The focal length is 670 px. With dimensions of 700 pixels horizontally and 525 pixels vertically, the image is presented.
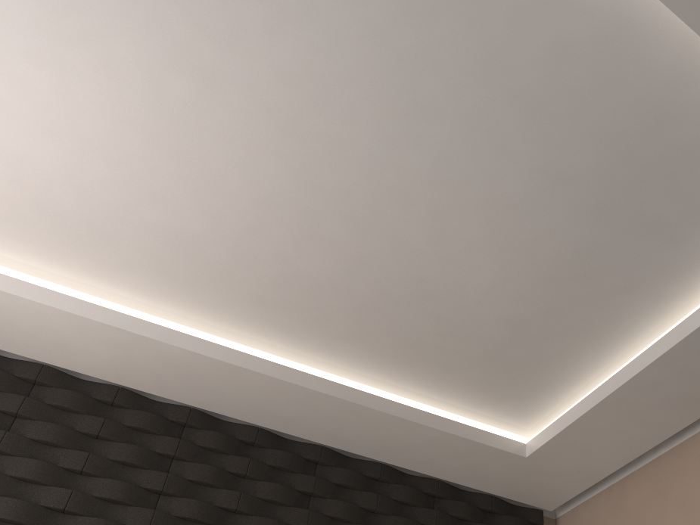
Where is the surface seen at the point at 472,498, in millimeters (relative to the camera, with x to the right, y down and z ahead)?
(797, 1542, 4296)

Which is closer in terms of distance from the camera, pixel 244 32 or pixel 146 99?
pixel 244 32

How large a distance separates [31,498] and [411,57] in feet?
9.10

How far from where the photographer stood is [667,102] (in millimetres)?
2286

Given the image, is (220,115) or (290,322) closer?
(220,115)

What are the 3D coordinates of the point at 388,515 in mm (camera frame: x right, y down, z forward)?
(232, 1521, 4012)

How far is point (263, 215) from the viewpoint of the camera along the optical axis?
3016 mm

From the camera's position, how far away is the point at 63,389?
378cm

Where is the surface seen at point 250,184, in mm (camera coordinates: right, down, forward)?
(-414, -332, 2893)

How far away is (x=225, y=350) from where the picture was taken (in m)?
3.63

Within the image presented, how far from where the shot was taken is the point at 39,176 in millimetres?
3052

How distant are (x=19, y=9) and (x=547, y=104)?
1.88m

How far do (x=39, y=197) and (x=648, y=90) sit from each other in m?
2.60

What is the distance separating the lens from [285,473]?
3962 millimetres

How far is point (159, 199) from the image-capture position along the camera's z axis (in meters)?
3.04

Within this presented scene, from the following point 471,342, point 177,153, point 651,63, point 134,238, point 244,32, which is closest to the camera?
point 651,63

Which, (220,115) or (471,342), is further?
(471,342)

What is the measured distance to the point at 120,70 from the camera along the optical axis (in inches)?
102

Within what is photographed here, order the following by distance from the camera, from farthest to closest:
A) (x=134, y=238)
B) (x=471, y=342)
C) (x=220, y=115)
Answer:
(x=471, y=342), (x=134, y=238), (x=220, y=115)

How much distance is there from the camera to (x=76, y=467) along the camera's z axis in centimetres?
356

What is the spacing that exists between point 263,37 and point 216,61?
219 mm

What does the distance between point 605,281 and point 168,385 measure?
2.41 m

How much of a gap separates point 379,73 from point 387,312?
1363 mm
